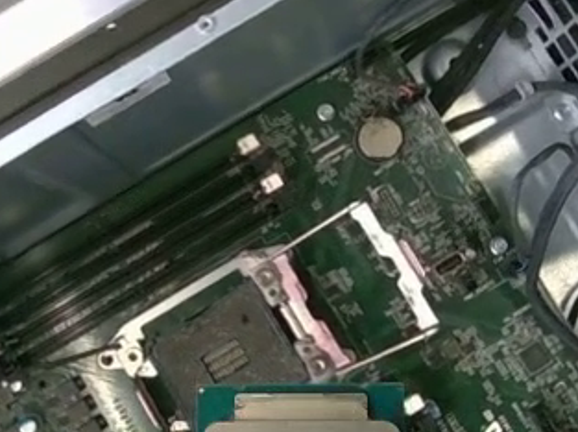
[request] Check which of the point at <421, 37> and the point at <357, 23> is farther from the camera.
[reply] point at <421, 37>
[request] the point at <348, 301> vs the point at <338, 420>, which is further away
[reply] point at <348, 301>
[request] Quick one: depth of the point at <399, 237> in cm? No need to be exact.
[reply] 35
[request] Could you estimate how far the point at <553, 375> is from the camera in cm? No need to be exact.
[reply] 34
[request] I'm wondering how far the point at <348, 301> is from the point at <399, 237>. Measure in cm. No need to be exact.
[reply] 4
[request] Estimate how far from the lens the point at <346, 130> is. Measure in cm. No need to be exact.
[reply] 35
